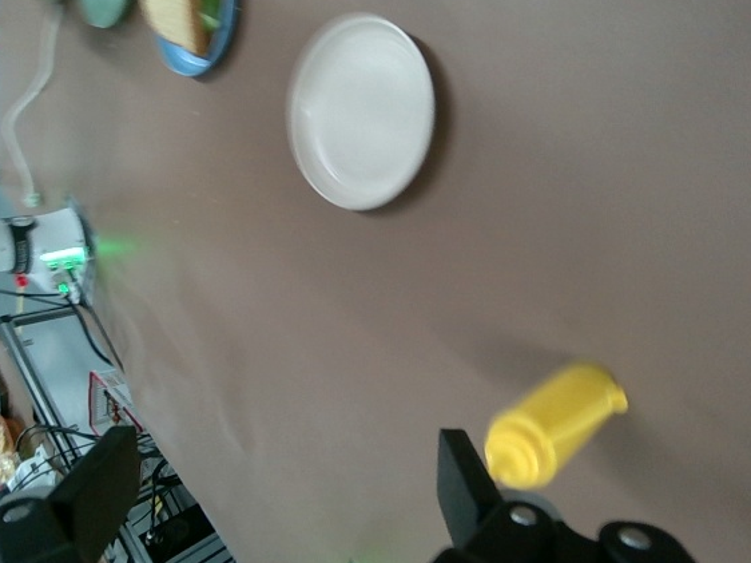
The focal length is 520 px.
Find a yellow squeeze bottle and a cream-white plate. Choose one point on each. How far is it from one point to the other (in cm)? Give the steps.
Yellow squeeze bottle: at (539, 433), depth ≈ 32.8 cm
Cream-white plate: at (360, 96), depth ≈ 58.3 cm
Difference in the image plane ≈ 30.7 cm
Depth difference = 58.3 - 32.8 = 25.5 cm
Straight-line distance = sqrt(difference in the image plane^2 + depth difference^2) = sqrt(30.7^2 + 25.5^2) = 39.9 cm
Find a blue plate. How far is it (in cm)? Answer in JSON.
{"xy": [182, 62], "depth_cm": 82.5}
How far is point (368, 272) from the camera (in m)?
0.607
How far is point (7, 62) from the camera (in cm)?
161.3
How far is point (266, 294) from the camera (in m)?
0.753
